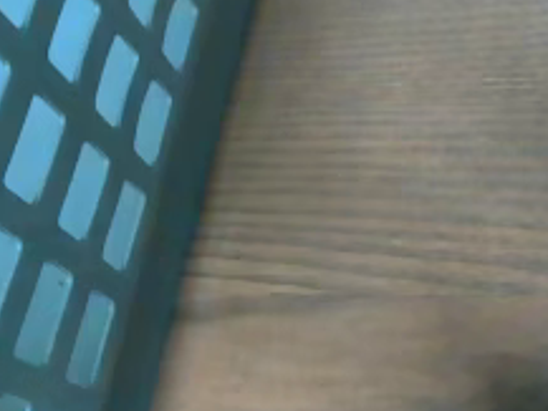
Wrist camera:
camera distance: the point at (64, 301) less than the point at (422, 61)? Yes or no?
yes
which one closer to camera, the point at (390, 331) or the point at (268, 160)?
the point at (390, 331)
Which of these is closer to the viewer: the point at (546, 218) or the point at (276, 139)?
the point at (546, 218)
